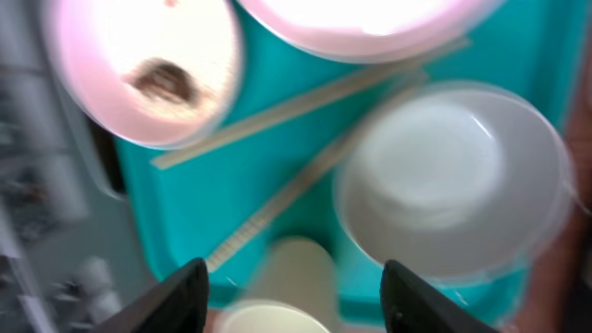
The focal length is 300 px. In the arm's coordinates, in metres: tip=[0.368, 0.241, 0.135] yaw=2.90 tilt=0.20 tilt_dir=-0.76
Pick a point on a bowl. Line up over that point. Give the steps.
Bowl: pixel (455, 181)
Where the gripper would land: (326, 153)
Error right in the picture ~ 0.091 m
Error up in the picture ~ -0.015 m
Picture right, in the arm's axes = (cos(yaw), sin(yaw)) = (cos(2.90), sin(2.90)) = (-0.971, 0.239)
Picture up, in the arm's axes = (-sin(yaw), cos(yaw)) = (-0.239, -0.971)
Move = error right * picture right + error up * picture up = 0.091 * (-0.971, 0.239) + (-0.015) * (-0.239, -0.971) = (-0.085, 0.036) m
Goal = tip + move = (0.368, 0.241) + (-0.085, 0.036) = (0.283, 0.277) m
Length of the move = sqrt((-0.085)**2 + 0.036**2) = 0.092 m
Lined up before moving (within 0.02 m)? 0.092 >= 0.02, so no
